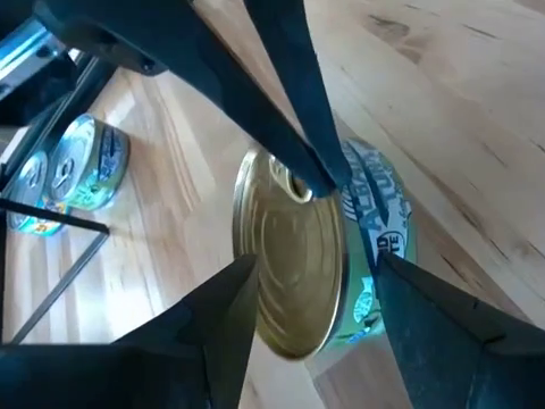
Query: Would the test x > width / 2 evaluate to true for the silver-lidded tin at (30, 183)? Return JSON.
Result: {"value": "no"}
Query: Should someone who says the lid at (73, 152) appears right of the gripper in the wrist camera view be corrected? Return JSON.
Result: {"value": "yes"}
